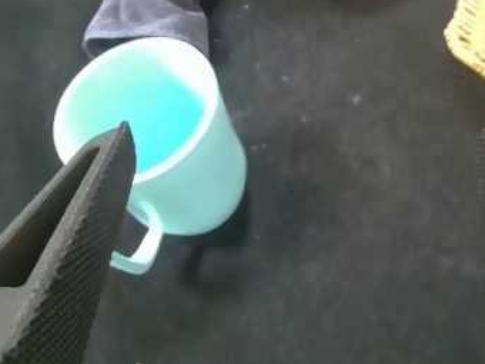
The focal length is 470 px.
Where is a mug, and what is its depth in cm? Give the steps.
Pixel: (150, 139)
Endpoints: (105, 51), (195, 234)
Size in the image = sqrt((195 - 105)^2 + (234 - 51)^2) = 204 px
Actual size ≈ 10.9 cm
Distance from the camera = focal length * actual size / size in the image = 470 * 10.9 / 204 = 25.1 cm
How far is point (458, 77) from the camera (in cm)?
29.5
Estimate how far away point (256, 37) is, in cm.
34.4
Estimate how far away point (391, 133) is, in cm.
28.7
